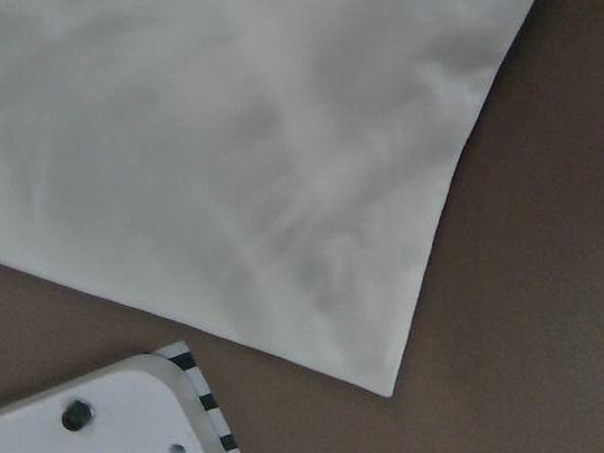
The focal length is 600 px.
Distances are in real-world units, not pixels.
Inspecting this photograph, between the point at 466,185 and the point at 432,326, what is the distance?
0.06 metres

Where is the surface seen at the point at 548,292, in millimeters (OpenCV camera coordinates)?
(93, 25, 221)

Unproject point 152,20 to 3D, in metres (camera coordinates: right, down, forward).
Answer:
(-0.055, -0.077, 0.226)

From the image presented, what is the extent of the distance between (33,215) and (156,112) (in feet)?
0.23

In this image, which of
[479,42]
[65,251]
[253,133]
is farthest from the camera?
[65,251]

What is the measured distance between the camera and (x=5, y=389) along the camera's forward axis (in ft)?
0.90

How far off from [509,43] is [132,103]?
0.464ft

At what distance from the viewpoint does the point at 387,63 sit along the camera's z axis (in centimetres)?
21.2

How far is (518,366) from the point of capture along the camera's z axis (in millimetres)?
229

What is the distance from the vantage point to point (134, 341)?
256 mm

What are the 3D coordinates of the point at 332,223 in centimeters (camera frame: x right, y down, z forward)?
(1.2, -0.1, 22.9)

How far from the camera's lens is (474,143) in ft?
0.70

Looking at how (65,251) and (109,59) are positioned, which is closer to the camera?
(109,59)

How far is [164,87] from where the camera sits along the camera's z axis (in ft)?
0.75

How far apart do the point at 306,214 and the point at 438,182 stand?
0.05 metres

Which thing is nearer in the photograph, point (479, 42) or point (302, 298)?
point (479, 42)

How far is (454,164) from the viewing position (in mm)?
217

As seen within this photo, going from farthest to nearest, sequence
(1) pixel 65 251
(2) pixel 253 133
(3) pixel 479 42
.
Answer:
(1) pixel 65 251 → (2) pixel 253 133 → (3) pixel 479 42

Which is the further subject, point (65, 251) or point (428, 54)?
point (65, 251)

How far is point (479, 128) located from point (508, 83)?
18 mm

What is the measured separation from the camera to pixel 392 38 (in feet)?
0.69

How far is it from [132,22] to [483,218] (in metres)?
0.15

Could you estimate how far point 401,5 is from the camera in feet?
0.68
